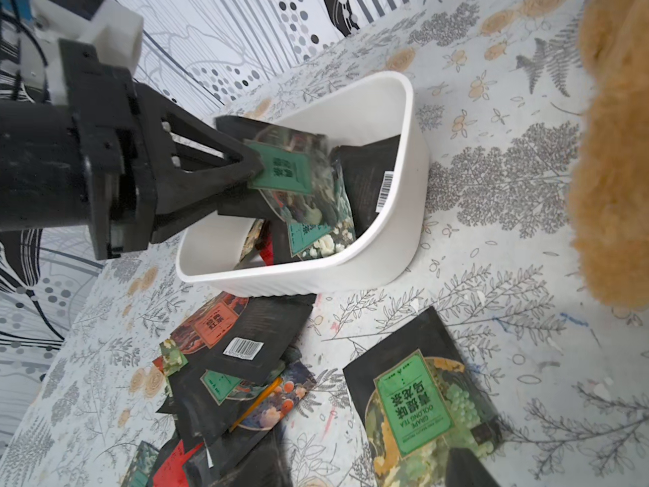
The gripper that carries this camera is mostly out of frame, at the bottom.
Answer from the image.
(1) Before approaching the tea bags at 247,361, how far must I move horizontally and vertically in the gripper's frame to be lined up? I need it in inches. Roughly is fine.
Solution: Move the gripper 4 in to the left and 3 in down.
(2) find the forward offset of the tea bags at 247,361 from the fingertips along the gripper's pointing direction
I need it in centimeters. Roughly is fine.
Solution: Roughly 15 cm ahead of the tips.
